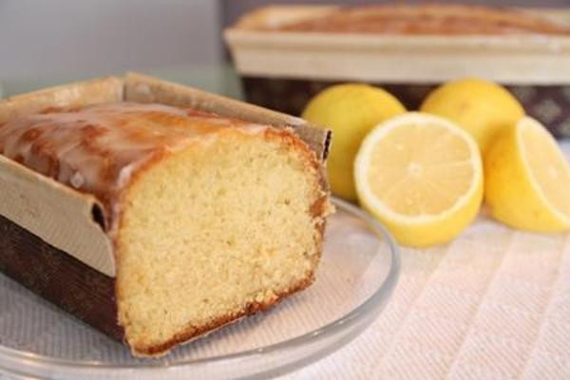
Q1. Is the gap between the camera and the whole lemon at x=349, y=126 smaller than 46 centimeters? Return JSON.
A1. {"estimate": false}

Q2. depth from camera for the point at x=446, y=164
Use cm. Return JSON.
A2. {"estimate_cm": 59.8}

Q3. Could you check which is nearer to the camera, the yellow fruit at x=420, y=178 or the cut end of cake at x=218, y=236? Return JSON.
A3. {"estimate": "cut end of cake"}

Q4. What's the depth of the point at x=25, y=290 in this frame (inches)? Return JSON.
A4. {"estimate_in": 20.9}

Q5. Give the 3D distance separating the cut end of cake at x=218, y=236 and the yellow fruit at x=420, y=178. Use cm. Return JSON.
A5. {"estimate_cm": 13.3}

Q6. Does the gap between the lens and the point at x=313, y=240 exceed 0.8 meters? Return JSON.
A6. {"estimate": false}

